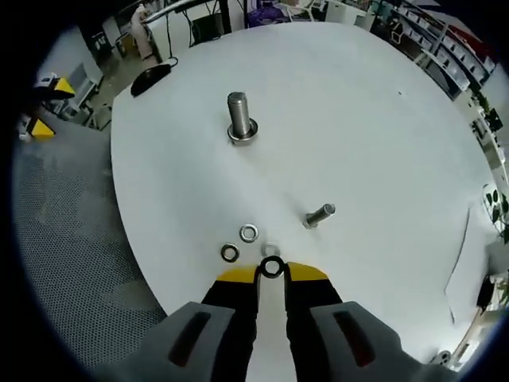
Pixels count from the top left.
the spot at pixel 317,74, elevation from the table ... 0 mm
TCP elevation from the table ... 34 mm
